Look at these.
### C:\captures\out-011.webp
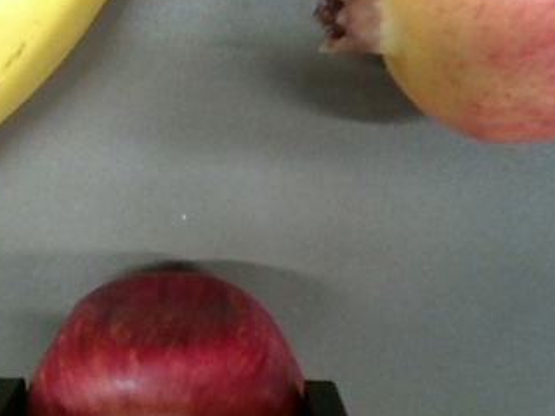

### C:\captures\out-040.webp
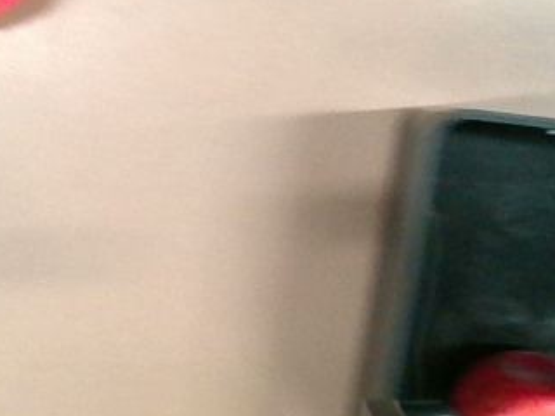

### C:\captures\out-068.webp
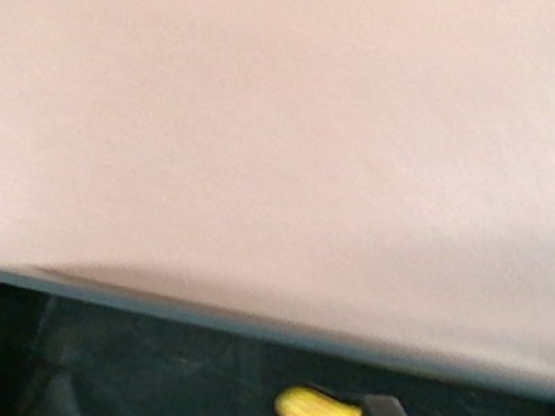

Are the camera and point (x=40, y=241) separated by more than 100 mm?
Yes
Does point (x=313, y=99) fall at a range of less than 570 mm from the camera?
Yes
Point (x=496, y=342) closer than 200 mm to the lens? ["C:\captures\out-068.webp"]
No
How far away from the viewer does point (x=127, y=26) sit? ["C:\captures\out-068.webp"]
About 329 mm
